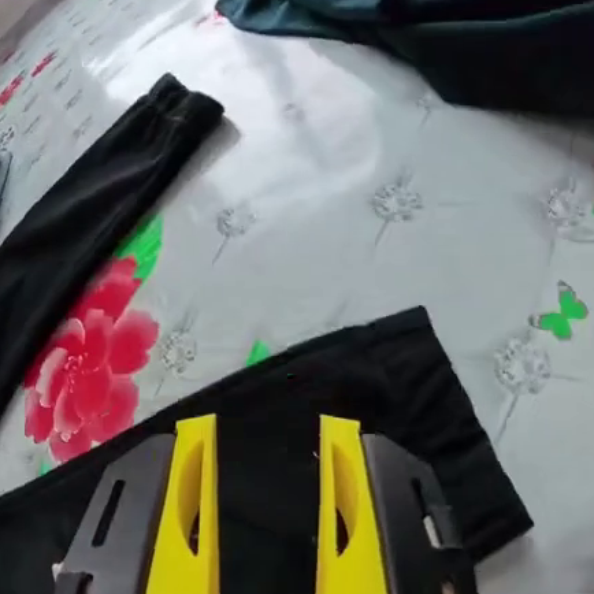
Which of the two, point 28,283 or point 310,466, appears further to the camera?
point 28,283

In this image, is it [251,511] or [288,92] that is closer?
[251,511]

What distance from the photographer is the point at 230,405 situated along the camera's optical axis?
0.222 meters

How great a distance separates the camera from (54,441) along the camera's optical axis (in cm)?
27.7

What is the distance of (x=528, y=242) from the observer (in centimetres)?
21.7

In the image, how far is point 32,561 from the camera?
23.5 centimetres

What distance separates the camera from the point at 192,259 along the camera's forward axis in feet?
0.952

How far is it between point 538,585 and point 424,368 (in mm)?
129

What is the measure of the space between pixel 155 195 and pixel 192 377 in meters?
0.176

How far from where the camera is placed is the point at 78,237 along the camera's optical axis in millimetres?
355

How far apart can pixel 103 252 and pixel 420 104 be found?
11.38 inches

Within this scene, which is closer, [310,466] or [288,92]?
[310,466]

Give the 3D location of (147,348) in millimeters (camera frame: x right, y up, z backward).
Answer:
(-112, -34, -274)

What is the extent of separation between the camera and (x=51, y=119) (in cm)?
53.6

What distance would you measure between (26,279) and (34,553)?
0.293 m

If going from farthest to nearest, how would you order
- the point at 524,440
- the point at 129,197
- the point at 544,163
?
1. the point at 129,197
2. the point at 544,163
3. the point at 524,440

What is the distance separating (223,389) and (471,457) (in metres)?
0.145

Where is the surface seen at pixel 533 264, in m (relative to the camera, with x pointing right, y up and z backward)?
(0.137, 0.028, -0.211)

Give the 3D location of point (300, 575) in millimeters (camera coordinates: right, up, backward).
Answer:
(6, -148, -170)

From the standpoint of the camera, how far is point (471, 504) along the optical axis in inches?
5.94

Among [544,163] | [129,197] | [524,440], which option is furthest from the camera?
[129,197]

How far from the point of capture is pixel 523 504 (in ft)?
0.481

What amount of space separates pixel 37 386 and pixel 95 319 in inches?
3.78
